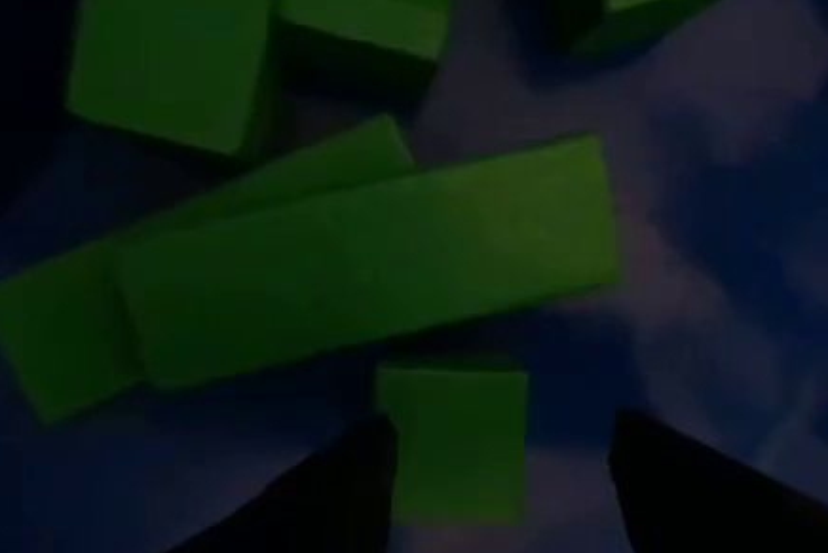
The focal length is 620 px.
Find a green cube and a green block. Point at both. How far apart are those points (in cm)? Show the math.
Green cube: at (454, 400), depth: about 11.2 cm
Green block: at (454, 244), depth: about 10.7 cm
Gap in the image plane: about 2.8 cm
Depth gap = 11.2 - 10.7 = 0.5 cm
Total distance = sqrt(gap in the image plane^2 + depth gap^2) = sqrt(2.8^2 + 0.5^2) = 2.8 cm
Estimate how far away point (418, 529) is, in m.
0.148
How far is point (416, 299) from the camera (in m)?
0.107
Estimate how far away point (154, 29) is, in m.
0.100
